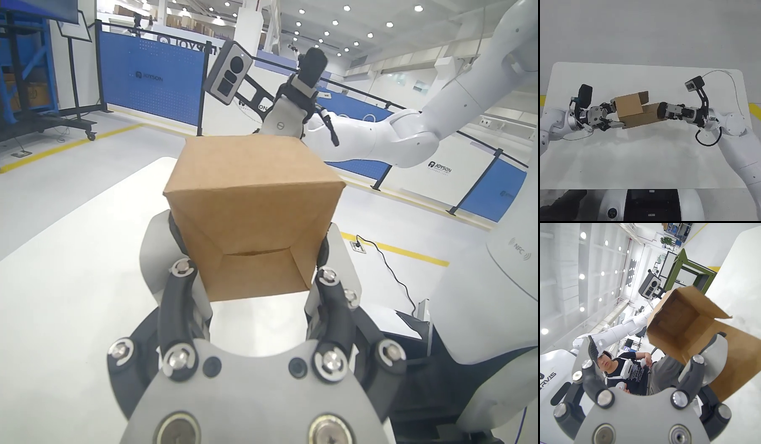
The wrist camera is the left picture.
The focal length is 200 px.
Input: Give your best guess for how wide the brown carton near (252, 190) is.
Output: 7.7 cm.
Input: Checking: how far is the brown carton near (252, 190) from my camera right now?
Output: 8.8 cm.
